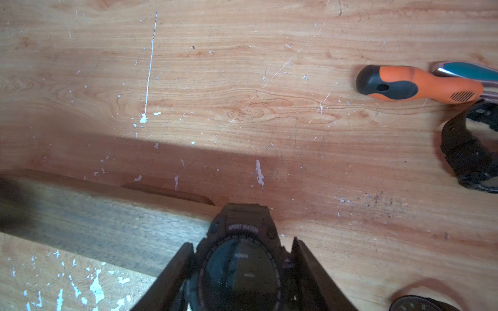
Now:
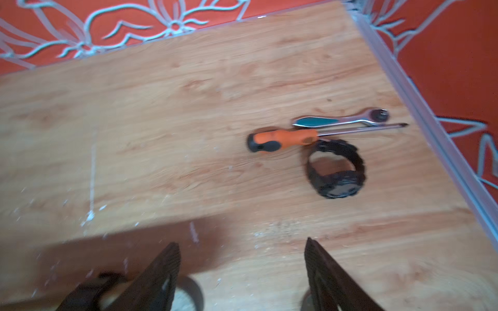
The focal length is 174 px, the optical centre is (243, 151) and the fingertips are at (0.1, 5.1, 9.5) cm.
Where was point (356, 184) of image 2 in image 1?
out of view
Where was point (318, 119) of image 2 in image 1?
[482, 70]
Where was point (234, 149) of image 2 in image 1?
[331, 85]
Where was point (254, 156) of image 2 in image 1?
[358, 102]
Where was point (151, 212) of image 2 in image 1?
[210, 134]
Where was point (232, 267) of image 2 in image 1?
[301, 227]
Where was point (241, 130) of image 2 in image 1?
[346, 62]
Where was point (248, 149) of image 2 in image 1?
[353, 90]
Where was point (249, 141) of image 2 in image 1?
[366, 77]
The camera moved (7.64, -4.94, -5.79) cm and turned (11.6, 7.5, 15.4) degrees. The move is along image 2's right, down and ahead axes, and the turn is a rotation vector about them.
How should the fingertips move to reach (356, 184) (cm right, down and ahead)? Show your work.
Same point in image 1: out of view, so can't triangulate
Estimated depth ~ 21.3 cm
Right of the camera ~ 13.9 cm
Down from the camera ~ 3.7 cm
From the fingertips = (right, down, depth) - fingertips = (13.9, 3.7, 21.3) - (0.1, 5.1, 9.5) = (13.8, -1.4, 11.8) cm
Between the fingers? no
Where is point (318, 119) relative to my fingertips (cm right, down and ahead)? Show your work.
Same point in image 1: (482, 70)
Lens distortion: small
With the camera's turn undone = (482, 70) rotated by (-11.6, -7.5, -15.4) degrees = (392, 73)
Disparity in x = 392 - 318 = 74 px
Pixels from centre = 392 - 243 = 149 px
Depth = (focal length * move right - pixels from centre * move ahead) / disparity = (174 * 7.64 - 149 * (-5.79)) / 74 = (1329.36 - (-862.71)) / 74 = 2192.07 / 74 = 29.6 cm
Right of the camera ~ 12.7 cm
Down from the camera ~ -5.1 cm
From the fingertips = (right, down, depth) - fingertips = (12.7, -5.1, 29.6) - (0.1, 5.1, 9.5) = (12.6, -10.2, 20.1) cm
Between the fingers? no
